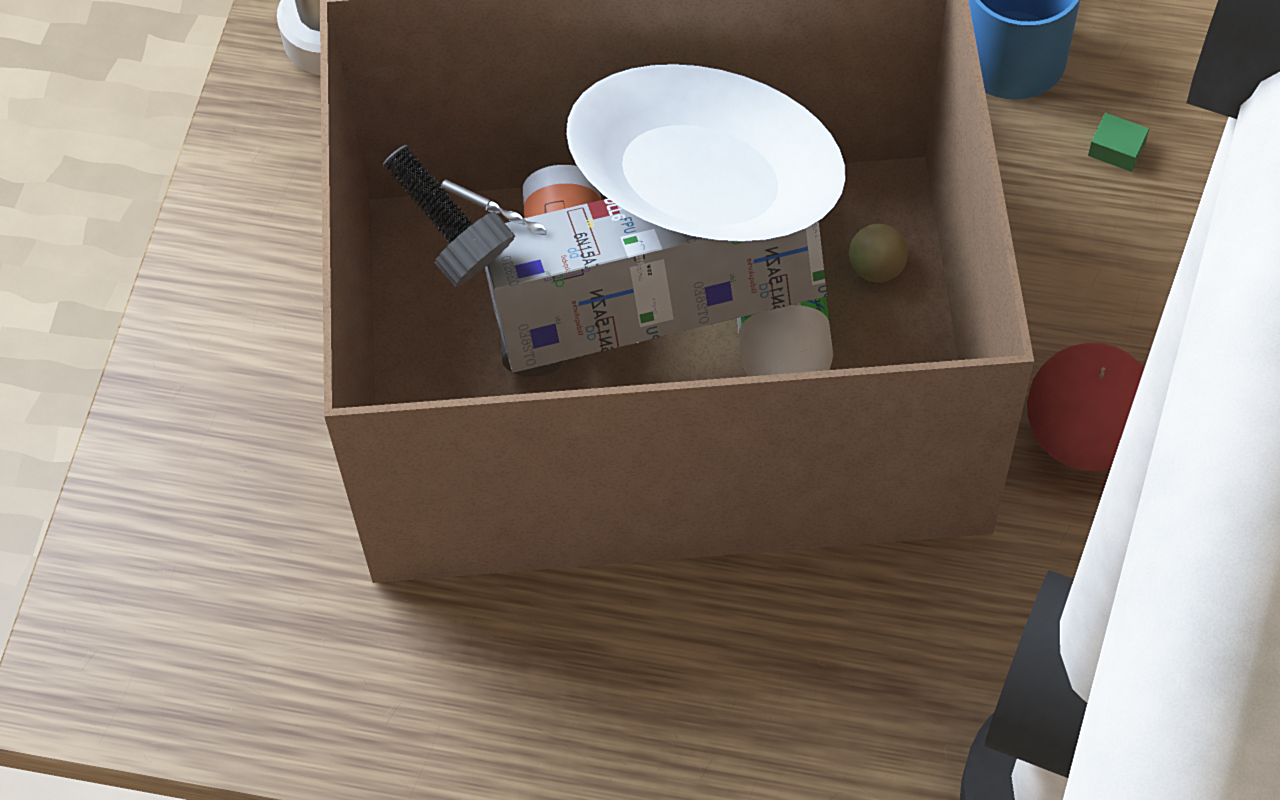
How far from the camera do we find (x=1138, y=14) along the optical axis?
67.89 inches

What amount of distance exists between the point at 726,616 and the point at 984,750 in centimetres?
18.8

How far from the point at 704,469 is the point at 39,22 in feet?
4.762

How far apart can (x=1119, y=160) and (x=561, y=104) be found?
1.298 ft

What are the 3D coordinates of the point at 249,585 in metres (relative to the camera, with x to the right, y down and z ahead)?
(-0.251, 0.119, 1.516)

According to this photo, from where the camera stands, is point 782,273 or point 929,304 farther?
point 929,304

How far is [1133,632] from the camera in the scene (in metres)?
0.830

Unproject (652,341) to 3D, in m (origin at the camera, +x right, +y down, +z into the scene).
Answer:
(0.008, -0.039, 1.595)

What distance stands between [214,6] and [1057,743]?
164.5cm

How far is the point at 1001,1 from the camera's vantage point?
5.624ft

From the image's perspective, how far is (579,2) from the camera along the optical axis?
4.880ft

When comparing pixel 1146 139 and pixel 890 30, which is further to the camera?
pixel 1146 139

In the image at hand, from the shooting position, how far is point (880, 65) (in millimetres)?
1568

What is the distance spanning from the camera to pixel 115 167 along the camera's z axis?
98.47 inches

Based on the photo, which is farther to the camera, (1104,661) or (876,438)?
(876,438)

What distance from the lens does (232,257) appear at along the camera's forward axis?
1.640m

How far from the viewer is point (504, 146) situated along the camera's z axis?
161.5 centimetres
